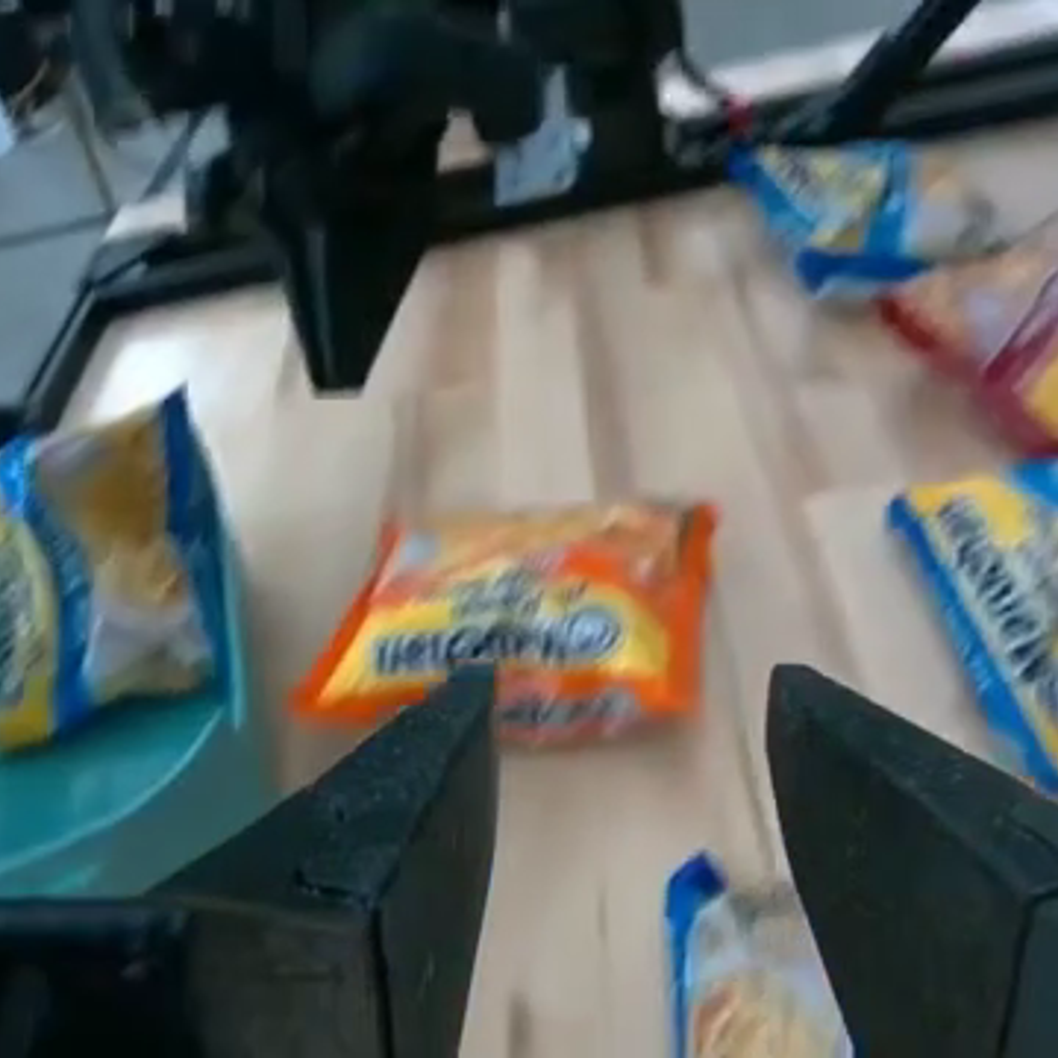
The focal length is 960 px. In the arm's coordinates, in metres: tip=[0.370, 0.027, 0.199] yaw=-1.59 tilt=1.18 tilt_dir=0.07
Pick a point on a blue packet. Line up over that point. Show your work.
Blue packet: at (877, 216)
Where the gripper would land: below the picture
Error right in the picture: about 0.125 m
Error up in the picture: about 0.392 m
Picture right, in the arm's axes = (cos(yaw), sin(yaw)) = (cos(-1.59), sin(-1.59)) = (-0.019, -1.000)
Picture up, in the arm's axes = (-sin(yaw), cos(yaw)) = (1.000, -0.019)
Move = error right * picture right + error up * picture up = 0.125 * (-0.019, -1.000) + 0.392 * (1.000, -0.019) = (0.390, -0.132) m
Target = tip + move = (0.370, 0.027) + (0.390, -0.132) = (0.760, -0.105) m
Length of the move = sqrt(0.390^2 + (-0.132)^2) = 0.412 m
Lined up already (within 0.02 m)? 0.412 >= 0.02, so no
